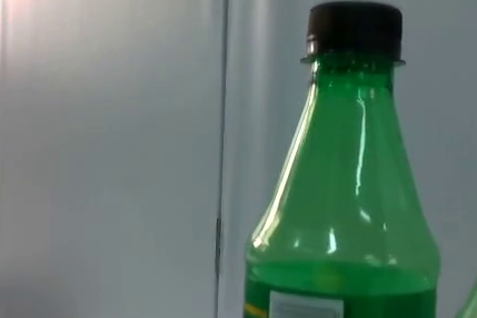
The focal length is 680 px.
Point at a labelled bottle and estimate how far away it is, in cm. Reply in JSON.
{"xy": [337, 290], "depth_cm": 19.5}
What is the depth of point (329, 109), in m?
0.21
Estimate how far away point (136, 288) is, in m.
0.61
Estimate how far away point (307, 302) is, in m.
0.20
